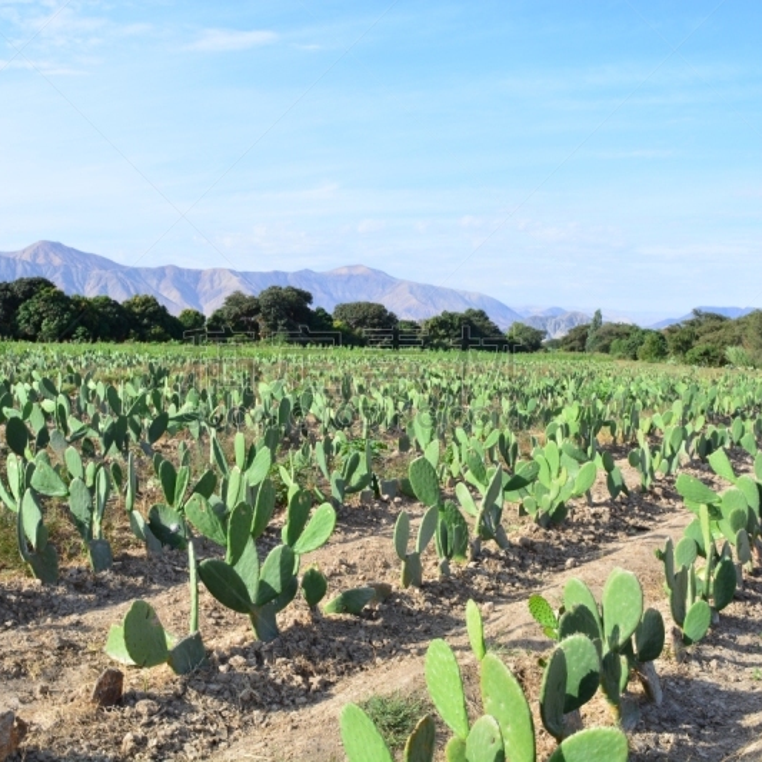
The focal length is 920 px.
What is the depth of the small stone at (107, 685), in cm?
278.3
